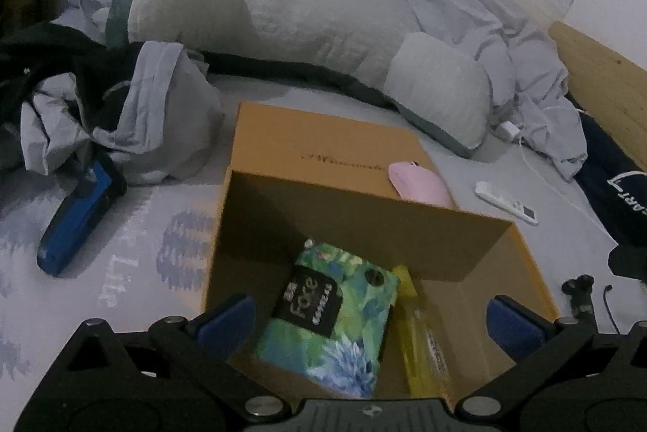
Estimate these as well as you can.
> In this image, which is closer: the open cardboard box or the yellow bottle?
The yellow bottle.
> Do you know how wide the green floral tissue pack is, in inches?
Around 3.4 in, I'd say.
